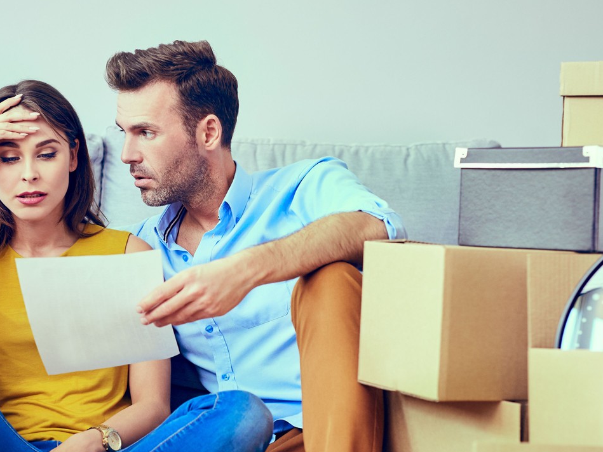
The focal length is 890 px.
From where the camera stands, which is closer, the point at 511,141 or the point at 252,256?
the point at 252,256

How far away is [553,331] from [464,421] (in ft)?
0.52

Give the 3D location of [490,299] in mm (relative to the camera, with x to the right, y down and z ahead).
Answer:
(219, 87, 1050)

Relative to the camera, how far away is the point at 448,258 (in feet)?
3.35

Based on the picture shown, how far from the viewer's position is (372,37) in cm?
225

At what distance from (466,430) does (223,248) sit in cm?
57

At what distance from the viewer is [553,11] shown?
231 cm

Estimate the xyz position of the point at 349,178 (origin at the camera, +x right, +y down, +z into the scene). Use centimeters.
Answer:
(8, -8, 146)

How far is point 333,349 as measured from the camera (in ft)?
3.75

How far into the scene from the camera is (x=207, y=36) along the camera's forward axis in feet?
7.17

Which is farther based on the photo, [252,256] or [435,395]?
[252,256]

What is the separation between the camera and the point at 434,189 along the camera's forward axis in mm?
1937

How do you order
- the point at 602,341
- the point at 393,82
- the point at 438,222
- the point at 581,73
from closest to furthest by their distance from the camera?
the point at 602,341 < the point at 581,73 < the point at 438,222 < the point at 393,82

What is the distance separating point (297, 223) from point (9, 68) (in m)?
0.99

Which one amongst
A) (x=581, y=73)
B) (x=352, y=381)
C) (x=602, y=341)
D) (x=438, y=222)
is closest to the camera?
(x=602, y=341)

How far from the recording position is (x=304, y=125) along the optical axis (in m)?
2.22

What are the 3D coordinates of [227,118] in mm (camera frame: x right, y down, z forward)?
(-136, -195, 1630)

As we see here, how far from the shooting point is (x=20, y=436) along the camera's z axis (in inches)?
50.0

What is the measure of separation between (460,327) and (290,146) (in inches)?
40.4

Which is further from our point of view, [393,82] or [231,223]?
[393,82]

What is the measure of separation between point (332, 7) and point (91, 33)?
589 millimetres

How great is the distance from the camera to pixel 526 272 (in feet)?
3.50

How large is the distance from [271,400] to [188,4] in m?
1.14
